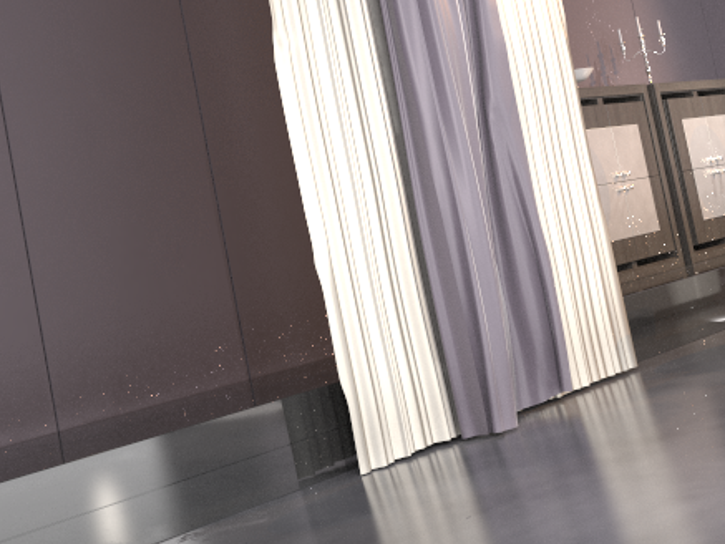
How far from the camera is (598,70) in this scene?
8809 mm

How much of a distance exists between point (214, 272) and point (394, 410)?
1373 mm

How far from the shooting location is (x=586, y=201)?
6.25 metres

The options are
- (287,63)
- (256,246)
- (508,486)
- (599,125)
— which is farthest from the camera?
(599,125)

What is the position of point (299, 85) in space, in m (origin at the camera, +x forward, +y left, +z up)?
(5.00, 0.22, 0.64)

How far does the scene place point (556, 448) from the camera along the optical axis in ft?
15.2

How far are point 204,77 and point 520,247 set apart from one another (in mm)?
1615

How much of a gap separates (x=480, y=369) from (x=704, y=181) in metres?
3.96

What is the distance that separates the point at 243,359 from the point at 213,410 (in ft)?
3.97

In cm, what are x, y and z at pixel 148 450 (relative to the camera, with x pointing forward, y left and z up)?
(446, 63, -52)

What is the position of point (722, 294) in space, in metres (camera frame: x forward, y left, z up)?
(7.40, -1.82, -0.11)

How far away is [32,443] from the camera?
203 inches

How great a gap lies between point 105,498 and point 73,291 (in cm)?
144

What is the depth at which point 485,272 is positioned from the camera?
5.28m

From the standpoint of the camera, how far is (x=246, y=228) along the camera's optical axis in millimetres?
6333

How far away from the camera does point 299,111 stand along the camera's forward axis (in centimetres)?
496

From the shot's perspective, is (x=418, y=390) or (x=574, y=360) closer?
(x=418, y=390)

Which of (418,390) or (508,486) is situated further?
(418,390)

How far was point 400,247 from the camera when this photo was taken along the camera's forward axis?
5.25 meters

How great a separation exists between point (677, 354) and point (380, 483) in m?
2.43

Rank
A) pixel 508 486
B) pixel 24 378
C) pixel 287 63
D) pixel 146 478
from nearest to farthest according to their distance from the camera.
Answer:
pixel 508 486 → pixel 146 478 → pixel 287 63 → pixel 24 378

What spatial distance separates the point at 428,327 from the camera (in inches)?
209

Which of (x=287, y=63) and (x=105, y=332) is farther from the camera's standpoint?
(x=105, y=332)
